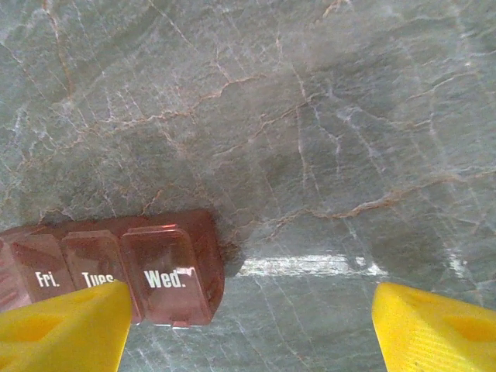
To face the reddish-brown pill organizer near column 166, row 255 head-on, the hand should translate 30 millimeters left and 4 millimeters up.
The picture puts the reddish-brown pill organizer at a depth of 105 millimeters.
